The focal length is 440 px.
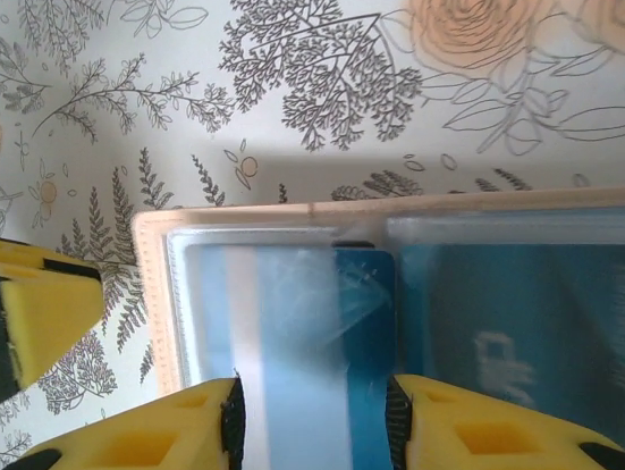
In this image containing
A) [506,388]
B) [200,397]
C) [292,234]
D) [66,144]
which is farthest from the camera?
[66,144]

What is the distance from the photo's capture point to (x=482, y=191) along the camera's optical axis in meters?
0.13

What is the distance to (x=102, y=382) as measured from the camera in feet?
0.69

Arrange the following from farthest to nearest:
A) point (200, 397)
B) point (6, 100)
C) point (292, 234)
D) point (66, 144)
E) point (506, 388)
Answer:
point (6, 100), point (66, 144), point (292, 234), point (506, 388), point (200, 397)

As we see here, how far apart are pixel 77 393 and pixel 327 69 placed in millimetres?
194

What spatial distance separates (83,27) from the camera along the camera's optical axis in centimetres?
20.5

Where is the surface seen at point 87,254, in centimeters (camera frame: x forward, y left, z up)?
(21.0, 10.7, -0.9)

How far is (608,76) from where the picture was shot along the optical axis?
0.365 ft

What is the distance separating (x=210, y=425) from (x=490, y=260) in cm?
8.3

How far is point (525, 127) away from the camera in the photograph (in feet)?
0.40

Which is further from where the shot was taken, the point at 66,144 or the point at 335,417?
the point at 66,144

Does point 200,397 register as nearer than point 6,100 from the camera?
Yes

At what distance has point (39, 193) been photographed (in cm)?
22.7

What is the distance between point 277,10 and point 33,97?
15.0cm

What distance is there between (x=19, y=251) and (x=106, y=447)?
136 millimetres

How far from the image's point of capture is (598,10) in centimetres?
11.2

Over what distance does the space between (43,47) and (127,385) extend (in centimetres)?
17.3

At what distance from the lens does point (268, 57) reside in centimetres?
15.8

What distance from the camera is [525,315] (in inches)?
4.48

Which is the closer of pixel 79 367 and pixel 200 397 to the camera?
pixel 200 397

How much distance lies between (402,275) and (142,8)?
0.517 feet

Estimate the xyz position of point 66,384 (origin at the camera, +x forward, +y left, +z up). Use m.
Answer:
(0.223, 0.125, -0.075)

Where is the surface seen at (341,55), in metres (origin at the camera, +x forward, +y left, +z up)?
(0.145, -0.010, 0.059)
